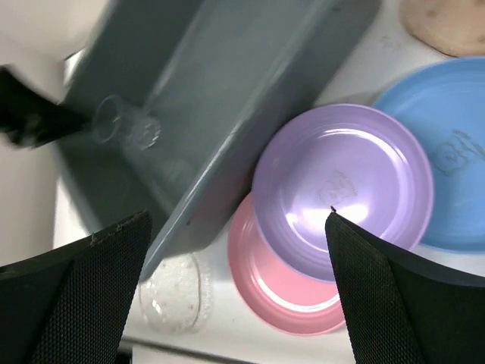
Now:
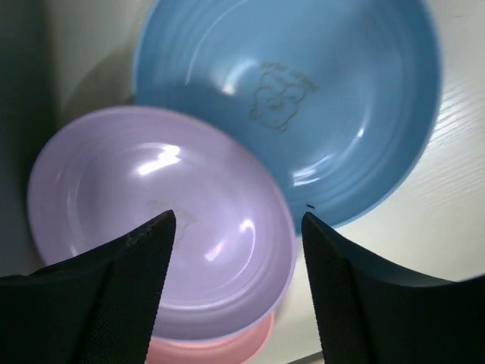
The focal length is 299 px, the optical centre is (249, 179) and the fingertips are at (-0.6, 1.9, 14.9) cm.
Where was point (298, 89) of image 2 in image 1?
[472, 154]
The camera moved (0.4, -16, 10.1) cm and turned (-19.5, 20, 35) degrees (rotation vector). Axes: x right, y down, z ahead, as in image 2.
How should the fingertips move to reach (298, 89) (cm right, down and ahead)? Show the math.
In image 1: (472, 154)
Lens distortion: small
Without the rotation = (472, 154) rotated by (19.5, -20, -35) degrees = (283, -34)
Shift in y = -34 - 89 = -123 px
Pixels from centre = -34 - 179 = -213 px
Depth = (focal length × move down - pixels from centre × move ahead) / shift = (299 × (-16) - (-213) × 10.1) / (-123) = (-4784 - (-2151.3)) / (-123) = -2632.7 / (-123) = 21.4 cm
Right of the camera = (x - centre x) × depth / focal length = (298 - 249) × 21.4 / 299 = 3.5 cm
Down from the camera = (y - centre y) × depth / focal length = (89 - 179) × 21.4 / 299 = -6.4 cm
From the fingertips = (right, down, depth) - fingertips = (3.5, -6.4, 21.4) - (-0.6, 1.9, 14.9) = (4.1, -8.3, 6.5) cm
Between the fingers? no
